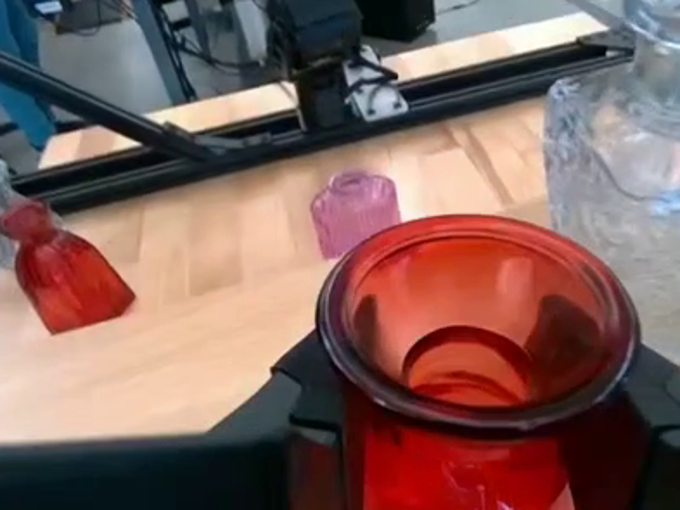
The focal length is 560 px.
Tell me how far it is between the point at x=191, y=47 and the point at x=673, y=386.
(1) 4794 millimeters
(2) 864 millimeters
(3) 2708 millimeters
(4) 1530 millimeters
(3) 2708 millimeters
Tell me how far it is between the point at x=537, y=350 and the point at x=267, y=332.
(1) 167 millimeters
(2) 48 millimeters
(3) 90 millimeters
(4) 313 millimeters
(1) 167 millimeters
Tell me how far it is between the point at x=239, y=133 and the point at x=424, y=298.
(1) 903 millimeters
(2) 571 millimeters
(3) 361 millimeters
(2) 571 millimeters
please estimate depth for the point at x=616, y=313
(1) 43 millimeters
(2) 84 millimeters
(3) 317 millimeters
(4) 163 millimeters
(2) 84 millimeters
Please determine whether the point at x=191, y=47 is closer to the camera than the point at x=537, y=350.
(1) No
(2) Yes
(1) No
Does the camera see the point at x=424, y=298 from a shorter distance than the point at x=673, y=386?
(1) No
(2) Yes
(1) No
